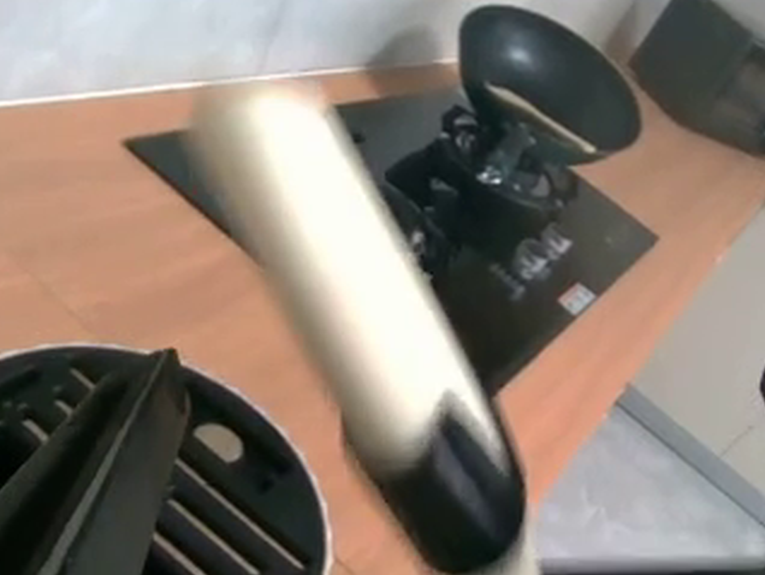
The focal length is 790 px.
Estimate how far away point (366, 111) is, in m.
1.006
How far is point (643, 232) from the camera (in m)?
1.178
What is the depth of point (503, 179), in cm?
90.6
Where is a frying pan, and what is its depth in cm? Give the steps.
Pixel: (544, 83)
Edges: (460, 28), (627, 145)
Size in pixels = sqrt((627 - 460)^2 + (145 - 28)^2) = 204 px
Actual size: about 27.3 cm
Distance = focal length * actual size / size in pixels = 790 * 27.3 / 204 = 105.7 cm
